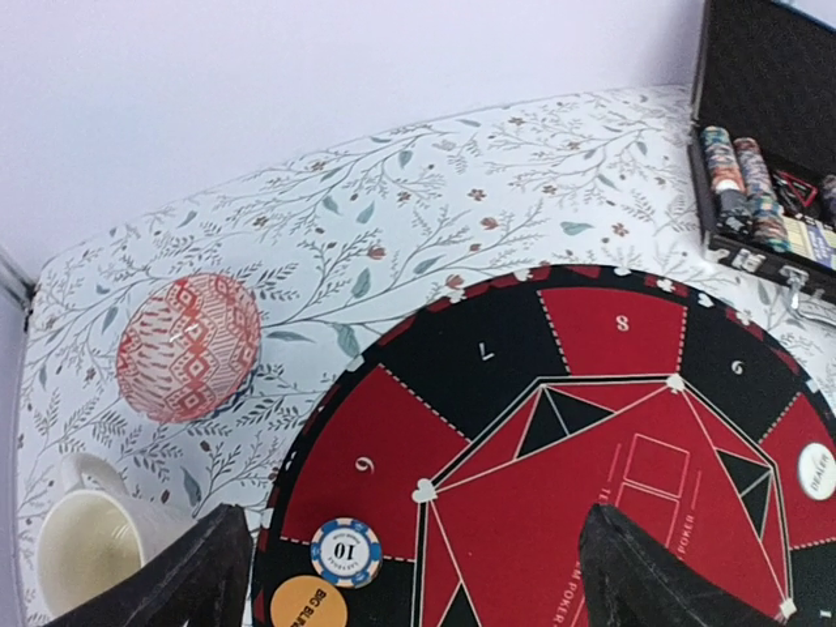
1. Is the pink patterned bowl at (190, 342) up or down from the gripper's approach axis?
Go down.
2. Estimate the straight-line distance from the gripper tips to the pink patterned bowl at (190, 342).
Estimated at 29.3 cm.
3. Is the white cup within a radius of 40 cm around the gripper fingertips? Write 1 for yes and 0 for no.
1
